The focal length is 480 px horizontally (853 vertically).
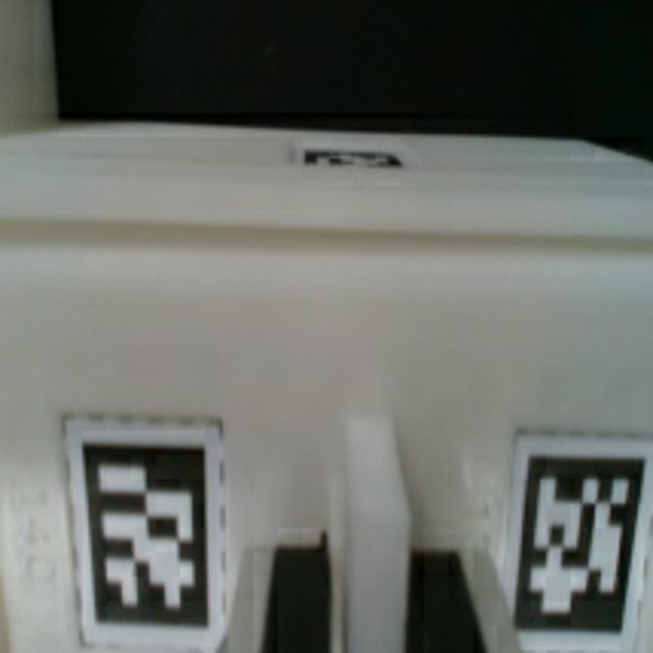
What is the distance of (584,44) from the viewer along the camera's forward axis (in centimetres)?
12.2

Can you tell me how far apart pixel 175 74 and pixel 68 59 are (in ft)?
0.09

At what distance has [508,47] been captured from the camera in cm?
12.2

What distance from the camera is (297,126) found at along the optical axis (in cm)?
12.4

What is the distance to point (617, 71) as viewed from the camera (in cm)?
12.3

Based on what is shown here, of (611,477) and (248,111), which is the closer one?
(611,477)

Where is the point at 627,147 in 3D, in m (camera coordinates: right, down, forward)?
(0.079, -0.026, 0.127)

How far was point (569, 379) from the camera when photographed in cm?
6.9

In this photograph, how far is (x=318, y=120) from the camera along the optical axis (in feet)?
0.41

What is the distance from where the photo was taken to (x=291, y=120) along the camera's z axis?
12.4cm

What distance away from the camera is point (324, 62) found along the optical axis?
121mm

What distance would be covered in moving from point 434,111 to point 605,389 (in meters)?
0.07

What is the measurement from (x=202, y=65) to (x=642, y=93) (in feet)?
0.37

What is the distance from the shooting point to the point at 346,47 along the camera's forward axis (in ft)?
0.40

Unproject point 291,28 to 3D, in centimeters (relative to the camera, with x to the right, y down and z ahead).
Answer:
(-0.9, -4.2, 12.0)

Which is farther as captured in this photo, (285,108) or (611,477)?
(285,108)

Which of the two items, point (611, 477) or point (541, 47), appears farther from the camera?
point (541, 47)

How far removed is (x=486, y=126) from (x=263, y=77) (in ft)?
0.19

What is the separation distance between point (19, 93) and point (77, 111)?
0.088ft

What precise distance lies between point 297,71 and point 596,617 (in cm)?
9.3

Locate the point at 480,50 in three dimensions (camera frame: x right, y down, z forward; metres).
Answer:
(0.039, -0.039, 0.122)
